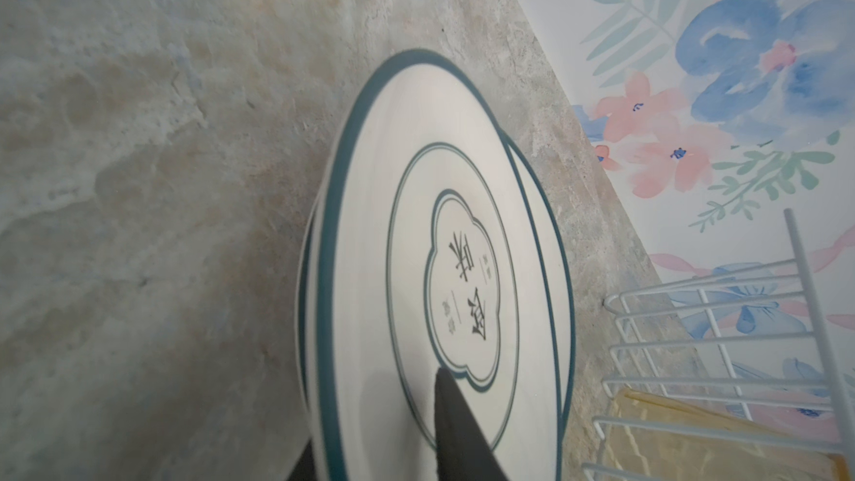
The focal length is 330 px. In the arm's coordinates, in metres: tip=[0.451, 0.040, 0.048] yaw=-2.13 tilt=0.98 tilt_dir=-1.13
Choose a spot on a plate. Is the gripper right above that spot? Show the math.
Plate: pixel (426, 285)
Going straight down, the gripper lands at: (336, 372)
Gap right in the picture ≈ 0.009 m
Gap up in the picture ≈ 0.027 m
Picture right, in the arm's axes = (cos(yaw), sin(yaw)) = (cos(-2.13), sin(-2.13)) = (-0.531, -0.848)
Picture up, in the arm's axes = (-sin(yaw), cos(yaw)) = (0.848, -0.531)
Move = gap right × picture right + gap up × picture up = 0.009 × (-0.531, -0.848) + 0.027 × (0.848, -0.531) = (0.018, -0.022) m
Goal = tip + move = (0.451, 0.040) + (0.018, -0.022) = (0.469, 0.018) m
Distance to move = √(0.018² + (-0.022)²) = 0.028 m
Lined up (within 0.02 m)? 0.028 ≥ 0.02, so no
